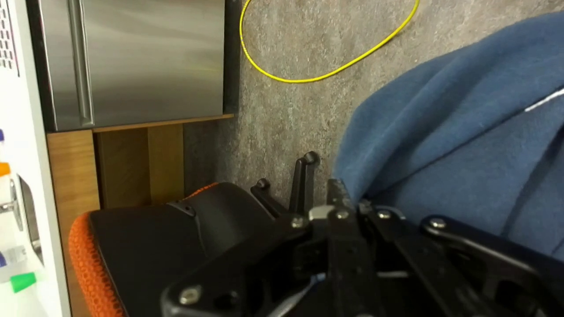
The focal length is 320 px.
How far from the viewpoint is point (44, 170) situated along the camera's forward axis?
1051mm

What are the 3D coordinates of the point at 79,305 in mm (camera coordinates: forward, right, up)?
(1240, -780, -562)

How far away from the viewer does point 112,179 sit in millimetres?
1432

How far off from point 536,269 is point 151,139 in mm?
1762

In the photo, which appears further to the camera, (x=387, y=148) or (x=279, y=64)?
(x=279, y=64)

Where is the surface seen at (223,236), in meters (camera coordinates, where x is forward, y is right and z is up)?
(0.870, -0.160, -0.208)

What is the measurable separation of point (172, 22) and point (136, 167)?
0.750 meters

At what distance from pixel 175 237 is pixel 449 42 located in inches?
35.97

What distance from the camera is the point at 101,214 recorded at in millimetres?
774

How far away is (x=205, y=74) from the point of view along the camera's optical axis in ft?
4.559

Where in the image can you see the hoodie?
[458, 136]

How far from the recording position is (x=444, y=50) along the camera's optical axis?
0.923 metres

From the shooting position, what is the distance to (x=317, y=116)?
124.2 cm

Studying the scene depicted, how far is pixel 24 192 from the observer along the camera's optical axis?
1.291m

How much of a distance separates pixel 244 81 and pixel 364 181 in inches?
54.25

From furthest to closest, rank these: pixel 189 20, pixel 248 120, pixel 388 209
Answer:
pixel 248 120 > pixel 189 20 > pixel 388 209

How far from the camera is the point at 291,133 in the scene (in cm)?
133.7

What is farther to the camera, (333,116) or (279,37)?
(279,37)
